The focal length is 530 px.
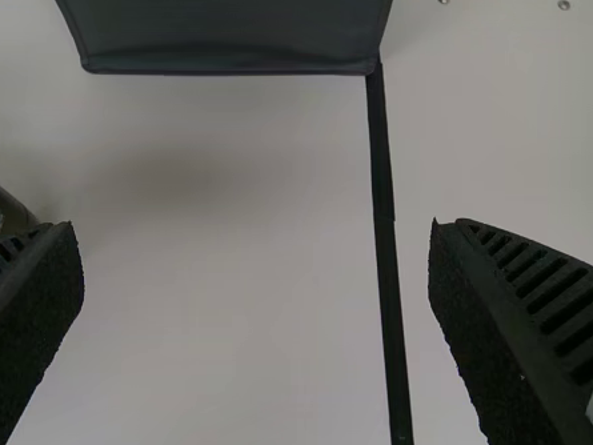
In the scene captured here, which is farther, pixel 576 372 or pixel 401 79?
pixel 401 79

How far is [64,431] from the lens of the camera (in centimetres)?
39.0

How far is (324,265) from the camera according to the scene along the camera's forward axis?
451 mm

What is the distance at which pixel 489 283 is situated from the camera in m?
0.09

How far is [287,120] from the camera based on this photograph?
0.51 meters

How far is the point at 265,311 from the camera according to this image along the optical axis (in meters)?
0.43

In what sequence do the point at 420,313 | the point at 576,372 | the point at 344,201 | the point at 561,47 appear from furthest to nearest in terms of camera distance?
the point at 561,47
the point at 344,201
the point at 420,313
the point at 576,372

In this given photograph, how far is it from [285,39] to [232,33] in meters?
0.05

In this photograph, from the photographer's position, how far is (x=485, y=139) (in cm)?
51.1

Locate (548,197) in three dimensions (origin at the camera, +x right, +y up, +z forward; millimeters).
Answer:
(236, 23, 490)

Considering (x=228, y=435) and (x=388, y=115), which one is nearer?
(x=228, y=435)

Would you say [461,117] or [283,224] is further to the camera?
[461,117]

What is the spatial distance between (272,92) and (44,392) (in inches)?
13.02

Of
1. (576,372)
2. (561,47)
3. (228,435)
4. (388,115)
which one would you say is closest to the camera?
(576,372)

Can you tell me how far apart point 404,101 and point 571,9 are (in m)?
0.25

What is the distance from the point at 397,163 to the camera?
49.5 cm

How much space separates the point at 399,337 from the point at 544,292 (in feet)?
1.17

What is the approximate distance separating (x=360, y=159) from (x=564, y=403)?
43.6cm

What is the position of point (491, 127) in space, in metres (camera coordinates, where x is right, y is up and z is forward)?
(0.193, 0.095, 0.517)

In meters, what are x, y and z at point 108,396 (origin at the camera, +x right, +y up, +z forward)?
(-0.143, -0.132, 0.401)

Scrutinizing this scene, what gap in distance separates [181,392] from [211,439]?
41 millimetres

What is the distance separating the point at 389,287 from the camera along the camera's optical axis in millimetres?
448

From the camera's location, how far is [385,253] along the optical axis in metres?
0.46
